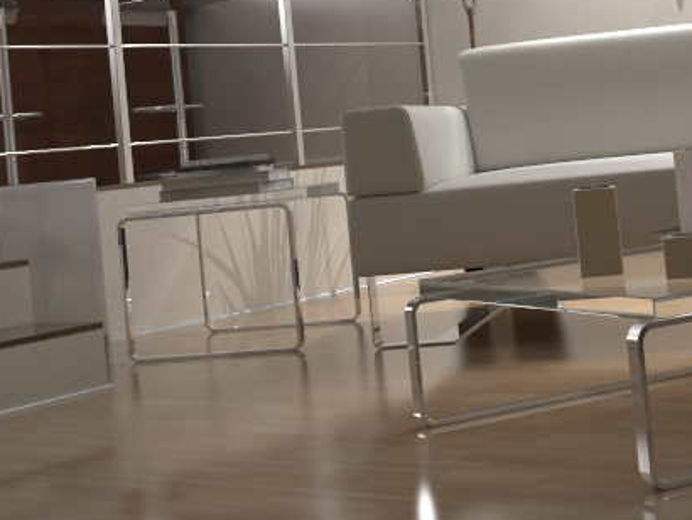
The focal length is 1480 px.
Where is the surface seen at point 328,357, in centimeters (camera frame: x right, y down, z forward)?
(-4, 23, 360)

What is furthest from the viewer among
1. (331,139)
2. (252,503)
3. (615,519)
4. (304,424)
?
(331,139)

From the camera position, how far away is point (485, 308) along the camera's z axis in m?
4.21

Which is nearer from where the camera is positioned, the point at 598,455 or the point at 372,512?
the point at 372,512

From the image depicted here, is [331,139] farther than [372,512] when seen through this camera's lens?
Yes

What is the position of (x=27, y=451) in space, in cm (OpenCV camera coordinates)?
(-57, 34, 280)

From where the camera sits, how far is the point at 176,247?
4.66 metres

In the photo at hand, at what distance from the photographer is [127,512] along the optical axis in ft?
7.27

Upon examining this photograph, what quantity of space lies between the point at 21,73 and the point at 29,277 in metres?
2.33

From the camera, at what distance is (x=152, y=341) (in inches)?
170

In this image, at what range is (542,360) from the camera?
10.4 feet

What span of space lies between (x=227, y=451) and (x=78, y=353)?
954mm

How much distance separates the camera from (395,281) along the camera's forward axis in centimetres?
541

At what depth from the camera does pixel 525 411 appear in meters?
2.62

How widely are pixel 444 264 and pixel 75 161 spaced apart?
2.89 m

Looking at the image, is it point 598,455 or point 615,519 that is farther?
point 598,455

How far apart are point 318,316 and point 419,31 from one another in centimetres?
157

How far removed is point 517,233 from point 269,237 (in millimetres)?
1714

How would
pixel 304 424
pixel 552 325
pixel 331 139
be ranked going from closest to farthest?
pixel 304 424 < pixel 552 325 < pixel 331 139

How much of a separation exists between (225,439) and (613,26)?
290 cm

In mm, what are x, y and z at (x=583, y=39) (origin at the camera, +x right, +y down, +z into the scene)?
(647, -600, 3973)

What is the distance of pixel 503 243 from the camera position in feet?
11.1

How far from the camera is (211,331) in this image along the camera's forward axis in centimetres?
440
